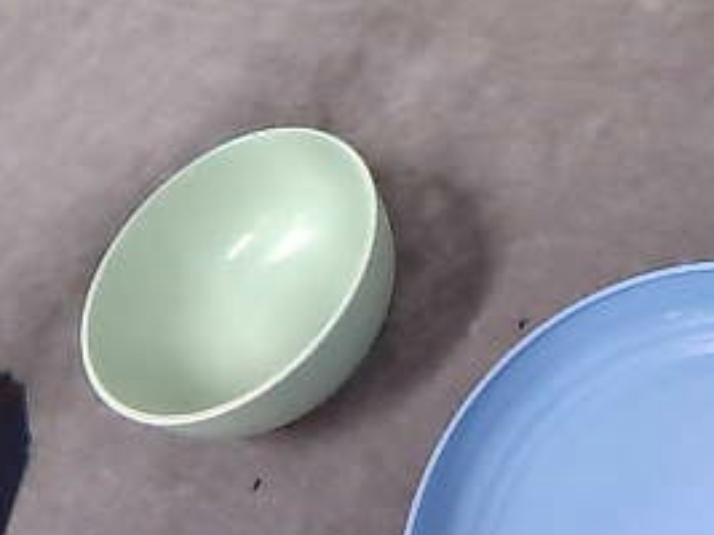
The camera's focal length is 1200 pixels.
<question>Need depth of the bowl at (239,279) from the camera. Answer in a sentence.</question>
<answer>I'd say 551 millimeters.</answer>
<question>distance from camera to point (156,298)? Tell me briefly.</question>
<answer>Roughly 550 millimeters from the viewpoint.</answer>
<question>I need to know which of point (442,121) and point (458,512) is farther from the camera. Tell me briefly.</question>
<answer>Point (442,121), I'd say.</answer>
<question>Which is at a greater distance from the camera, point (675,517) or point (49,175)? Answer in a sentence.</question>
<answer>It's point (49,175).</answer>
<question>Please tell me the depth of point (434,185) as seen from the camera. Tell me briefly.</question>
<answer>Roughly 532 millimeters from the viewpoint.</answer>
<question>Distance from the bowl at (239,279) to point (49,175)? Tell me briefly.</question>
<answer>Roughly 182 millimeters.</answer>
<question>depth of point (667,137)
Tell me briefly.</question>
<answer>481 millimeters or so.</answer>
